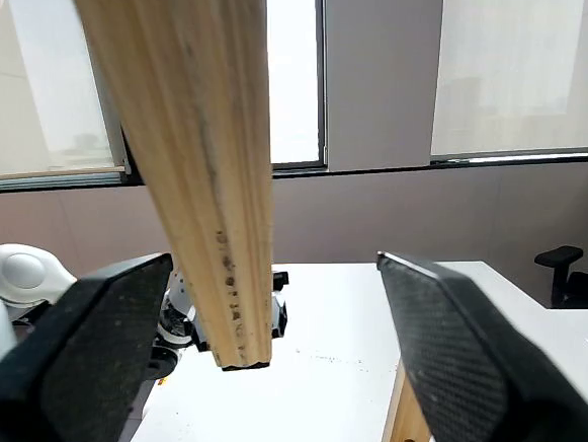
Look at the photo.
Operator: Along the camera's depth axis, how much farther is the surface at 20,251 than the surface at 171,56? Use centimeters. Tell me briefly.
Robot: My estimate is 22.9 cm.
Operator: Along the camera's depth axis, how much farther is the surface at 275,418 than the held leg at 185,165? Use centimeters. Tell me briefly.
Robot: My estimate is 36.3 cm.
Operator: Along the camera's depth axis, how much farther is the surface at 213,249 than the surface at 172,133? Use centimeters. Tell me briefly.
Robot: My estimate is 2.4 cm.
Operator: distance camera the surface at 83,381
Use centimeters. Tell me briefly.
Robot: The depth is 5.4 cm.
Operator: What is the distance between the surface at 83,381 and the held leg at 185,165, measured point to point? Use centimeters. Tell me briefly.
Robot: My estimate is 5.8 cm.
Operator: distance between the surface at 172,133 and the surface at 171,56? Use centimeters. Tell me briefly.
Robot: roughly 1.8 cm
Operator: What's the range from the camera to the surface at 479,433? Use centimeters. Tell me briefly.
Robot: Looks like 5.7 cm.
